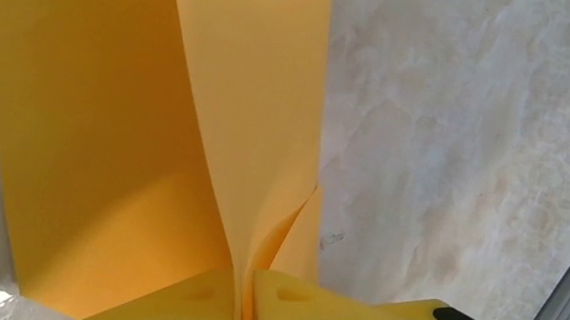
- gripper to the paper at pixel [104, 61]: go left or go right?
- Left
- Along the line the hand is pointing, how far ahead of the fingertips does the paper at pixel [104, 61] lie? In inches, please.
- About 0.9 in
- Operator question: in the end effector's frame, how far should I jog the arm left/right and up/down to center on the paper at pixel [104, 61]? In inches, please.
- 1.1 in to the left, 1.5 in up
